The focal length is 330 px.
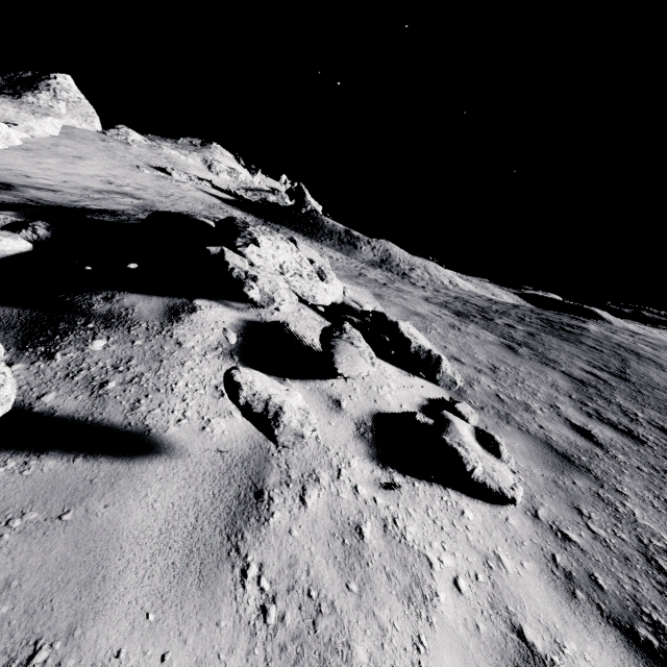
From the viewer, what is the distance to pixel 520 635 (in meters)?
2.02

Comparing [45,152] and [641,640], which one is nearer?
[641,640]

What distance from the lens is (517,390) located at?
592 centimetres

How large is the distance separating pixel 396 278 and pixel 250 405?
71.3ft

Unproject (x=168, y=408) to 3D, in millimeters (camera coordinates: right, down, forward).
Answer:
(-1235, 557, 2494)

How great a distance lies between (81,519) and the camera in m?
1.70

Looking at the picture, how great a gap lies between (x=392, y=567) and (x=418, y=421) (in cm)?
178

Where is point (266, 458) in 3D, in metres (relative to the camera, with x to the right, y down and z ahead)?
(-0.49, 0.91, 2.44)

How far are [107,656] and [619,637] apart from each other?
9.95ft

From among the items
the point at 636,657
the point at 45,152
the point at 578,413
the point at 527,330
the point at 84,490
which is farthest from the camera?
the point at 45,152

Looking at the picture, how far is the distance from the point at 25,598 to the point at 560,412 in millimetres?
6451

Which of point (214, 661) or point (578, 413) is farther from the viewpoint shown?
point (578, 413)

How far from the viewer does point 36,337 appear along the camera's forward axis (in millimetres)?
2840

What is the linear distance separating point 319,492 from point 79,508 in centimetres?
139

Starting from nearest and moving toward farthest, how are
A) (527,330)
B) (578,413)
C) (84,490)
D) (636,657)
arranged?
(84,490), (636,657), (578,413), (527,330)

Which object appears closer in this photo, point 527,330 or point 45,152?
point 527,330

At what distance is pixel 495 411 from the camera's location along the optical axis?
4914mm

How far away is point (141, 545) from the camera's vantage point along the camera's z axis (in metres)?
1.67

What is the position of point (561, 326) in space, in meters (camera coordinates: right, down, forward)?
(9.98, -0.30, 14.62)

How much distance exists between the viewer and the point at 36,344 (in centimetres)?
276

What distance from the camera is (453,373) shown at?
5281 millimetres

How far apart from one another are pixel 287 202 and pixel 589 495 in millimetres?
51247

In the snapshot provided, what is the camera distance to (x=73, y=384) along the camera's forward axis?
2.48 metres
